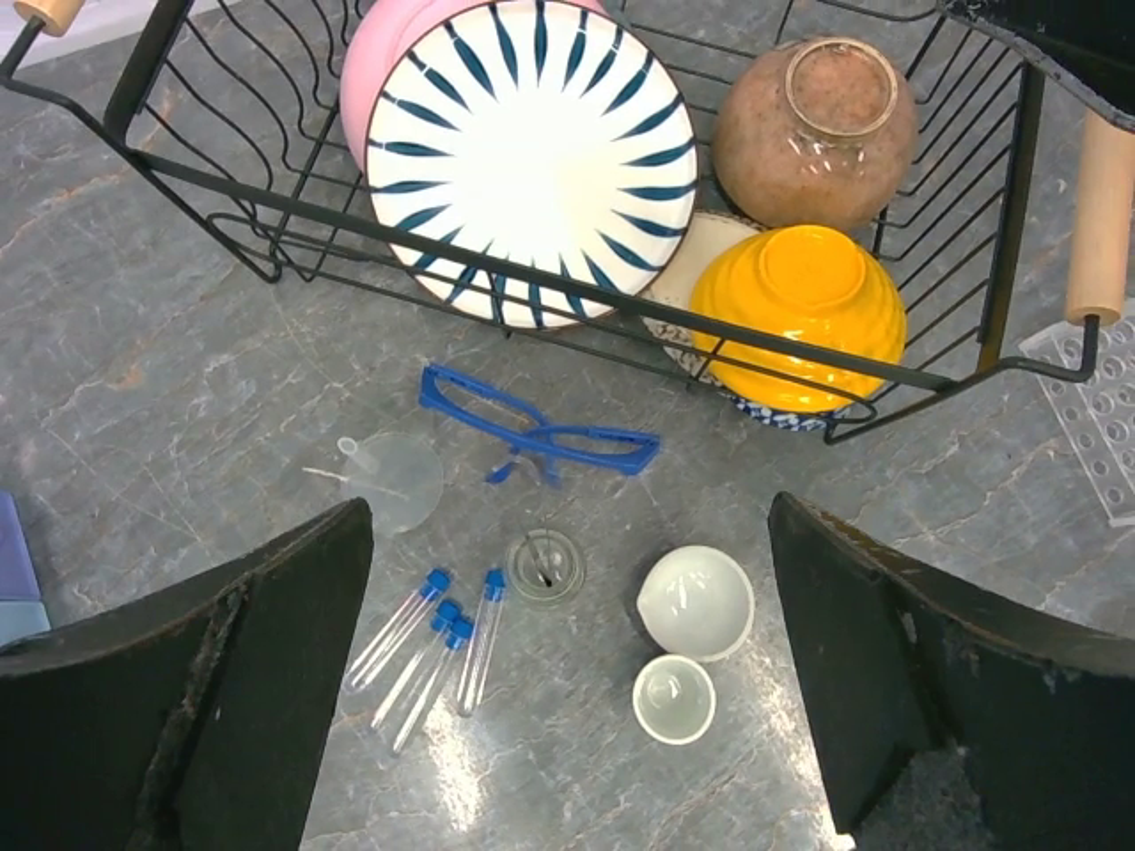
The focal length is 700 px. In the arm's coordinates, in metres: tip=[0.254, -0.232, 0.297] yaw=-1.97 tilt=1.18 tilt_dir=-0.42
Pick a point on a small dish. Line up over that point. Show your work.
Small dish: at (696, 598)
Where the gripper would land: (559, 596)
Offset right in the picture ≈ 0.080 m
Offset up in the picture ≈ -0.002 m
Picture right, in the arm's axes = (cos(yaw), sin(yaw)) = (cos(-1.97), sin(-1.97)) = (-0.389, -0.921)
Picture up, in the arm's axes = (-sin(yaw), cos(yaw)) = (0.921, -0.389)
Move = offset right * picture right + offset up * picture up = 0.080 * (-0.389, -0.921) + (-0.002) * (0.921, -0.389) = (-0.033, -0.073) m
Target = tip + move = (0.254, -0.232) + (-0.033, -0.073) = (0.221, -0.305) m
Distance to move = sqrt((-0.033)^2 + (-0.073)^2) = 0.080 m
Lined up to begin with (within 0.02 m)? 0.080 >= 0.02, so no
